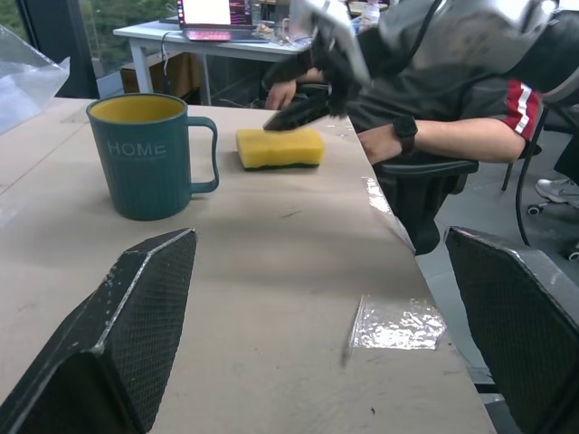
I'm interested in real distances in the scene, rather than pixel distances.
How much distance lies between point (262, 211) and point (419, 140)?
53.8 cm

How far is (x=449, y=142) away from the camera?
2.515ft

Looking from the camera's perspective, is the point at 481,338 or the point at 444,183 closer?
the point at 481,338

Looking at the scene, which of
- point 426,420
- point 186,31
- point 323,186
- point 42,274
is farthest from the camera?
point 186,31

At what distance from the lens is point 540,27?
0.266 m

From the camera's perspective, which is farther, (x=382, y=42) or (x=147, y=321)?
(x=382, y=42)

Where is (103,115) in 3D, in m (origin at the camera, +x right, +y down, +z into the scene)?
(-0.157, -0.086, 0.298)

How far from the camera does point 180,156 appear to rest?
0.304 meters

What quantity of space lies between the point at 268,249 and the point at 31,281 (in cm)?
17.3

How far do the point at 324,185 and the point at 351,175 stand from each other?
4.2 cm

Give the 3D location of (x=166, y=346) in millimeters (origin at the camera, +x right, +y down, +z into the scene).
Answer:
(-27, 28, 77)

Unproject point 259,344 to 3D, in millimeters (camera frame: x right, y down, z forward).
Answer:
(-19, 78, 221)

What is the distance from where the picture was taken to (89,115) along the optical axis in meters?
0.267

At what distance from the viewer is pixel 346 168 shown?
428 millimetres

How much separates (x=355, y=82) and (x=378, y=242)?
0.461ft

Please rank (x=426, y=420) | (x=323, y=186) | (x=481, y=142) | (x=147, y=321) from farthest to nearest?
(x=481, y=142), (x=323, y=186), (x=426, y=420), (x=147, y=321)

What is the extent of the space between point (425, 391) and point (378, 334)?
1.68 inches

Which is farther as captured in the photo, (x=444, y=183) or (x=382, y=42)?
(x=444, y=183)

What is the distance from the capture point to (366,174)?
0.421m

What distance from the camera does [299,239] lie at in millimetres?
310

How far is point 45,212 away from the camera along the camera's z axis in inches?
12.57

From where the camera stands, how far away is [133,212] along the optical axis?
12.24 inches

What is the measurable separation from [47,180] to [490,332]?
1.360ft
